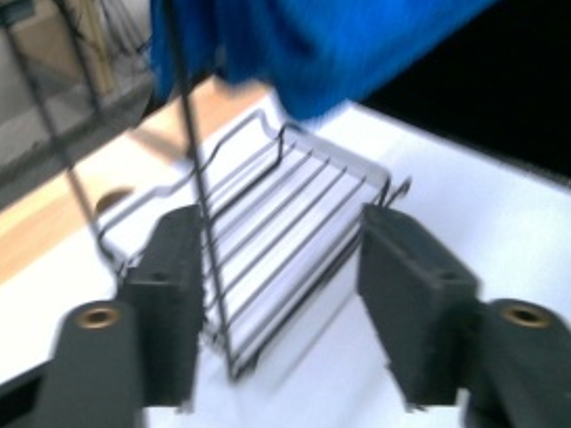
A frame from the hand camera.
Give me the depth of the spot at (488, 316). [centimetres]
about 7.2 cm

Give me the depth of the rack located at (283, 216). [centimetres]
about 39.8 cm

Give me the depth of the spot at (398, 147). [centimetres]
about 46.8 cm

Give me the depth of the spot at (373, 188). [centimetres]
about 42.7 cm

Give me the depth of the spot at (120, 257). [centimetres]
about 35.4 cm

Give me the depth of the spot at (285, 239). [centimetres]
about 38.1 cm

